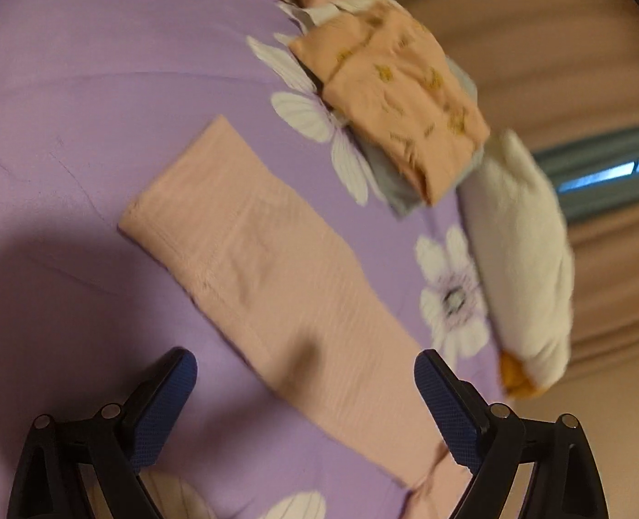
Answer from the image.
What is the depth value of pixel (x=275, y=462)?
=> 4.3 in
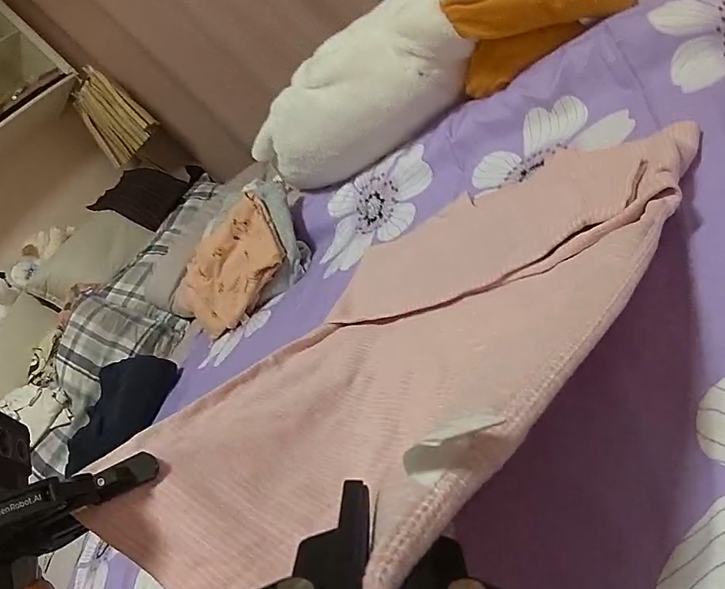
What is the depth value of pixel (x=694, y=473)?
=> 6.6 in
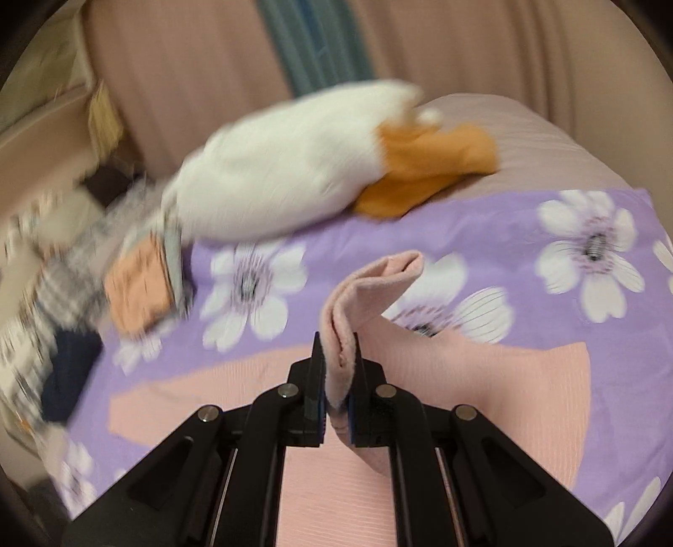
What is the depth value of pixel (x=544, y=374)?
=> 7.8 in
